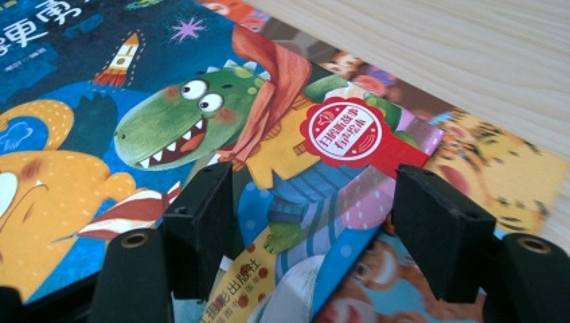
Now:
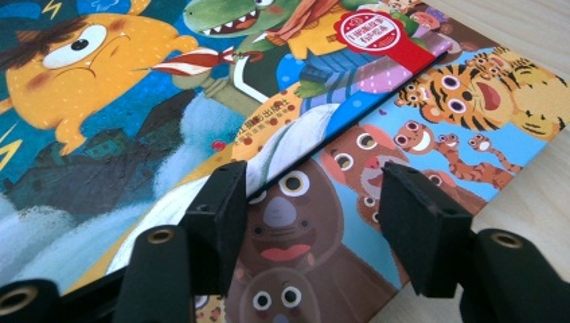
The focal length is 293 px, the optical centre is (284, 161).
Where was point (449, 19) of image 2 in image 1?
[397, 81]
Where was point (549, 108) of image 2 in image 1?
[525, 190]
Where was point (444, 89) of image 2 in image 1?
hidden
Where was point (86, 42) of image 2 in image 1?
out of view
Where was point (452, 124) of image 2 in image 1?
hidden
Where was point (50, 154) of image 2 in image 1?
out of view
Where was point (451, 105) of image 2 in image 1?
hidden
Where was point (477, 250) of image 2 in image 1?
on the gripper
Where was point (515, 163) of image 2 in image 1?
hidden
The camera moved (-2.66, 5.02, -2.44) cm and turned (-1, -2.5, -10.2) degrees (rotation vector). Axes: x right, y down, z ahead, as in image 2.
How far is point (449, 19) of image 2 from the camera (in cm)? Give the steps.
In image 1: (397, 81)
Lens distortion: small
Without the rotation = (397, 81) rotated by (1, 2.5, 10.2) degrees = (426, 97)
Disparity in y = 97 − 19 = 78 px
Pixels from centre = 97 − 161 = -64 px
Depth = (focal length × move down − pixels from centre × move ahead) / disparity = (293 × 5.02 − (-64) × (-2.44)) / 78 = (1470.86 − 156.16) / 78 = 1314.7 / 78 = 16.9 cm
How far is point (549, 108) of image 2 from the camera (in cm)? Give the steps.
In image 1: (525, 190)
Lens distortion: small
Without the rotation = (525, 190) rotated by (1, 2.5, 10.2) degrees = (537, 231)
Disparity in y = 231 − 108 = 123 px
Pixels from centre = 231 − 161 = 70 px
Depth = (focal length × move down − pixels from centre × move ahead) / disparity = (293 × 5.02 − 70 × (-2.44)) / 123 = (1470.86 − (-170.8)) / 123 = 1641.66 / 123 = 13.3 cm
